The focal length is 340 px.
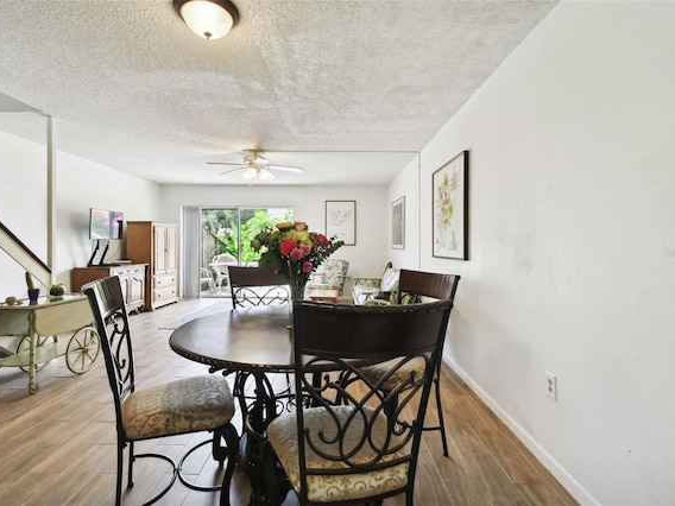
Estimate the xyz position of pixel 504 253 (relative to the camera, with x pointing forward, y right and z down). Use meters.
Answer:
(2.24, 1.07, 0.00)

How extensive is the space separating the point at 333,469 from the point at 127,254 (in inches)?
231

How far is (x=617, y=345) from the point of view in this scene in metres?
1.36

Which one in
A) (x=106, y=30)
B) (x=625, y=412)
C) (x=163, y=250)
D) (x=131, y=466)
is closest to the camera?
(x=625, y=412)

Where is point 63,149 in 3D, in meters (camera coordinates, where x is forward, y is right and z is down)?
(4.27, -3.51, -1.33)

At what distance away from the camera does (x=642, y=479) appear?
126cm

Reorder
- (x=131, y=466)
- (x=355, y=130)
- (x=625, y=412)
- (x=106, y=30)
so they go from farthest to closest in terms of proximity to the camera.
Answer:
1. (x=355, y=130)
2. (x=106, y=30)
3. (x=131, y=466)
4. (x=625, y=412)

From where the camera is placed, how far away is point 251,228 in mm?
6958

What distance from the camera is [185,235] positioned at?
6929mm

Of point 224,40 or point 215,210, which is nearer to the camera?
point 224,40

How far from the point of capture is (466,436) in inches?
81.4

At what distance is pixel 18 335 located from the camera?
267 centimetres

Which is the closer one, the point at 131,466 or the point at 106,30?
the point at 131,466

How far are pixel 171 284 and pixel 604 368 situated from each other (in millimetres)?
6408

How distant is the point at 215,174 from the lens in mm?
5748

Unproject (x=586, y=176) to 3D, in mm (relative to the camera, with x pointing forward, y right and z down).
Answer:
(1536, 1087, -336)

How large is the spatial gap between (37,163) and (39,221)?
27.9 inches

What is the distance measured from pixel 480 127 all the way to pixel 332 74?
45.8 inches

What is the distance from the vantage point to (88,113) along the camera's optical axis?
3098mm

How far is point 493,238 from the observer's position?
94.1 inches

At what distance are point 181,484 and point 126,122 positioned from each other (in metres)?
3.27

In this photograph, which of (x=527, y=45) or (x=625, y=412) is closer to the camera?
(x=625, y=412)

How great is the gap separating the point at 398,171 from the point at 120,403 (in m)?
5.08
